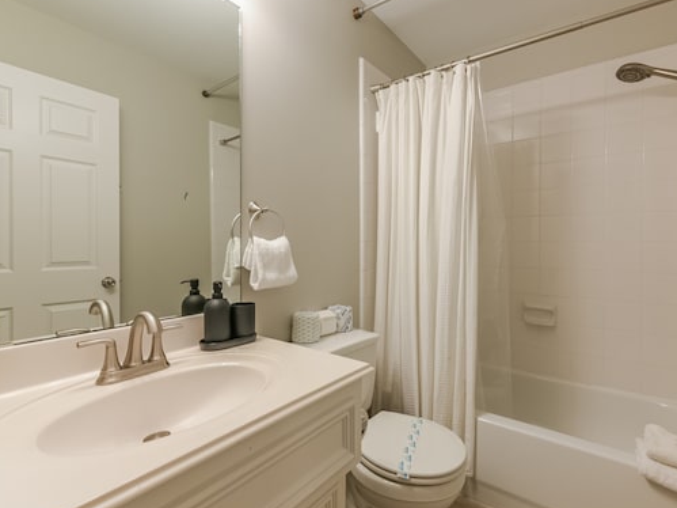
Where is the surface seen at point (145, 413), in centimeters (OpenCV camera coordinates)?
(-45, 37, 82)

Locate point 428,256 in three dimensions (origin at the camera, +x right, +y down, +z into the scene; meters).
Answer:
(0.42, 0.01, 1.47)

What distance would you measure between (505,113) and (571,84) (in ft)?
1.20

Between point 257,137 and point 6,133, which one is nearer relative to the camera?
point 6,133

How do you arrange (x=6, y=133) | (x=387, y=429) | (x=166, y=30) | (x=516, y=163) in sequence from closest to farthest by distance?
(x=6, y=133) < (x=166, y=30) < (x=387, y=429) < (x=516, y=163)

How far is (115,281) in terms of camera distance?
3.04ft

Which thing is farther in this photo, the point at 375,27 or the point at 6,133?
the point at 375,27

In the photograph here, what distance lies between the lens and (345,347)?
1275mm

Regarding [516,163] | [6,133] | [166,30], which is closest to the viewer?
[6,133]

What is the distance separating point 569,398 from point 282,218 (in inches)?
72.6

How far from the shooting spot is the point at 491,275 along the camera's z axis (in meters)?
1.49

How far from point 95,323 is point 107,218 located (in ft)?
0.89

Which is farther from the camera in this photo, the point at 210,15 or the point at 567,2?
the point at 567,2

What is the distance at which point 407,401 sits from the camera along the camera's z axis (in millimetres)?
1542

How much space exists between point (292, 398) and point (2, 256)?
2.27 ft

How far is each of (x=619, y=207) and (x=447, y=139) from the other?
1.10 metres

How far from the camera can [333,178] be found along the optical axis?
151 cm

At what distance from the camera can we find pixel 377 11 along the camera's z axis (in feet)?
5.53

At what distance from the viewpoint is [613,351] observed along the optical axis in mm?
1673

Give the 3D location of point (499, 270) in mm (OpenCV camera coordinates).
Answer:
(774, 79, 1499)

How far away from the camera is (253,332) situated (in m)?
1.10

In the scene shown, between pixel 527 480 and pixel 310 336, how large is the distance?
3.45 ft

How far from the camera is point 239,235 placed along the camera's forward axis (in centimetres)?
118
